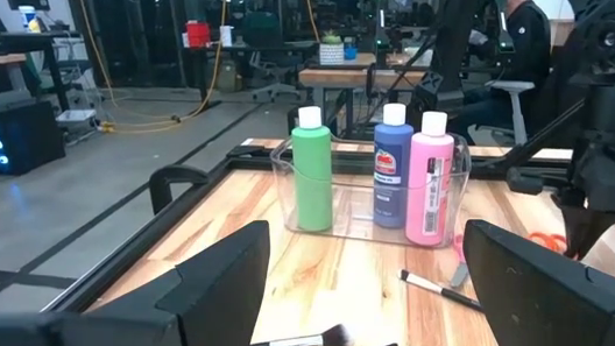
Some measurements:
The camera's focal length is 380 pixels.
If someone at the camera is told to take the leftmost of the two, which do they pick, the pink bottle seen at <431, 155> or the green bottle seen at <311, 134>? the green bottle
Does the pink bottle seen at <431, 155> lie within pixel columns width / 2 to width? yes
